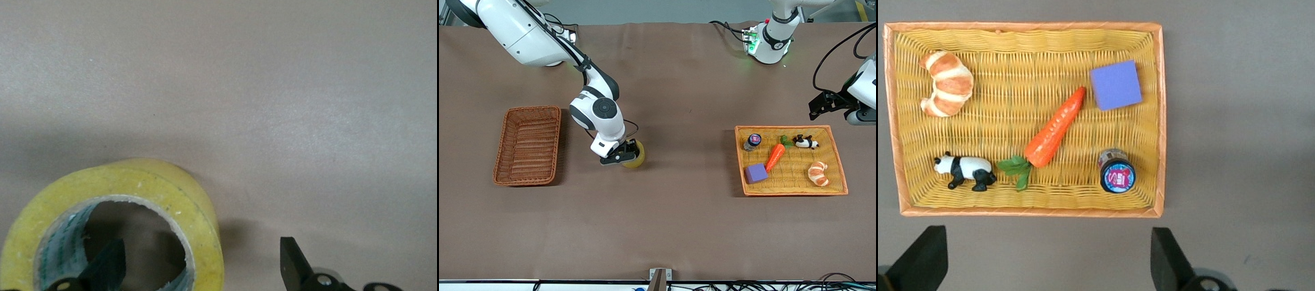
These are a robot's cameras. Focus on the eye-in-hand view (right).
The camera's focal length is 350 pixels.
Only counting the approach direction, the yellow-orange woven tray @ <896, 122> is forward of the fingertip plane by 34 cm.
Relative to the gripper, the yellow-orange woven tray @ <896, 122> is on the left.
